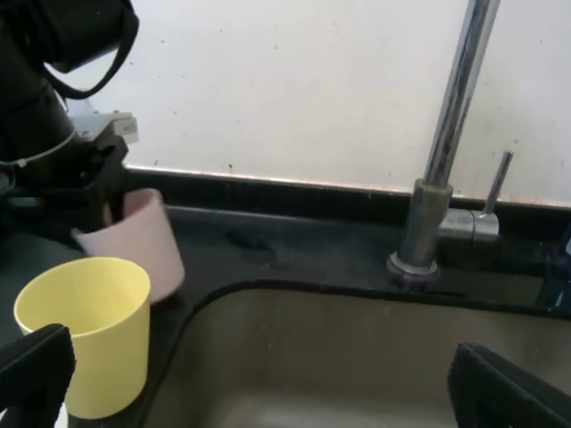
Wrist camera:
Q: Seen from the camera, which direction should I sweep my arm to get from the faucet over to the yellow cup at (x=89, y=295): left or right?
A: left
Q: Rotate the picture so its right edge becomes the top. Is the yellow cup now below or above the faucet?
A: below
